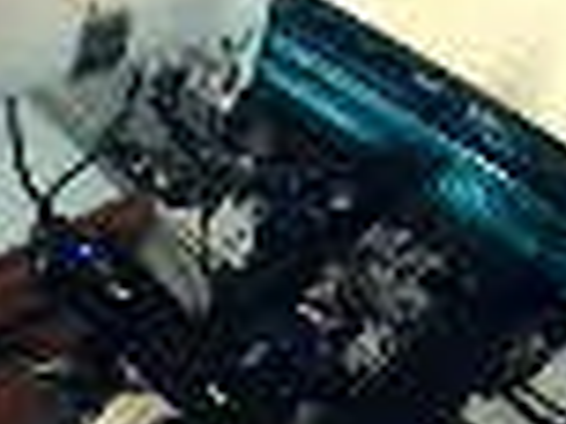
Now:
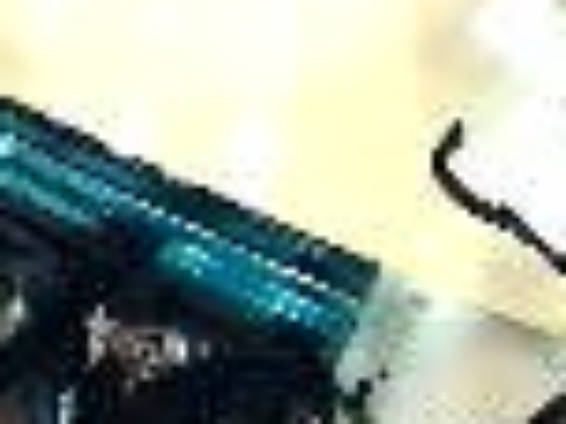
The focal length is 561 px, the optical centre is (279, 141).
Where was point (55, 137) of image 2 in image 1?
[360, 56]
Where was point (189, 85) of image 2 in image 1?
[547, 34]
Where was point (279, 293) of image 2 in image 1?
[542, 233]
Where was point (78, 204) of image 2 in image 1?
[367, 122]
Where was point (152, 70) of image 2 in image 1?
[515, 16]
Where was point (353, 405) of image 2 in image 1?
out of view
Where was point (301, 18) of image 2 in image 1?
out of view
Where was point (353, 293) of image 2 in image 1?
out of view
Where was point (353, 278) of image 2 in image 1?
out of view
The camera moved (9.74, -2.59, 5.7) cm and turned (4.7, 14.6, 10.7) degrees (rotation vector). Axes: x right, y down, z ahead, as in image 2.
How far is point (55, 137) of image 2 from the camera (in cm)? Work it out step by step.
Match in image 1: (360, 56)
Lens distortion: too large to triangulate
Depth by eye ≈ 36.6 cm
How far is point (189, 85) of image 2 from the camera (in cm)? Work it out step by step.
Match in image 1: (547, 34)
Lens distortion: too large to triangulate
Depth by eye ≈ 25.1 cm
